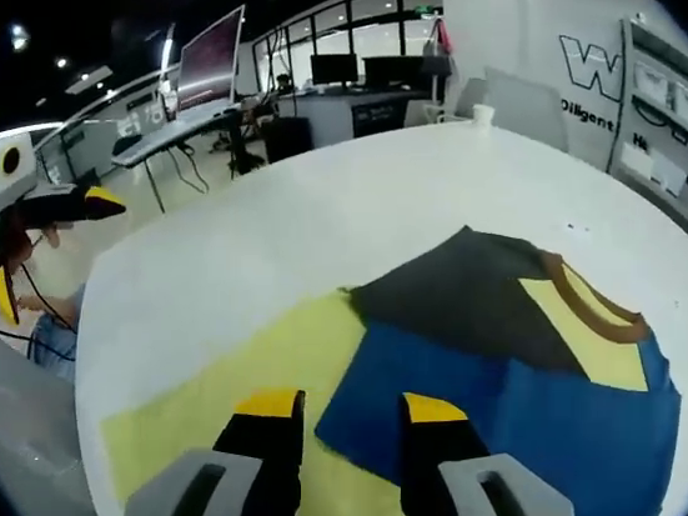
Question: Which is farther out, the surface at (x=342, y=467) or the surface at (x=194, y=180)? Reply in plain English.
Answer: The farther one is the surface at (x=194, y=180).

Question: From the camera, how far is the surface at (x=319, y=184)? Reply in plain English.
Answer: 38.1 centimetres from the camera.

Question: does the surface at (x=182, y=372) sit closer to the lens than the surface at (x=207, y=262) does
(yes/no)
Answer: Yes

